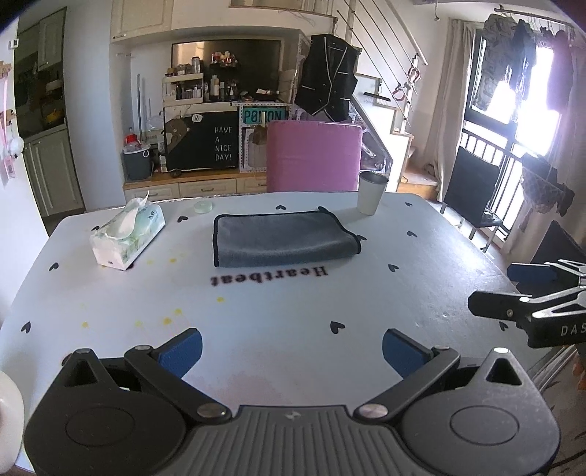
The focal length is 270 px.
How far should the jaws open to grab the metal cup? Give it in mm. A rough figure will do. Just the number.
65
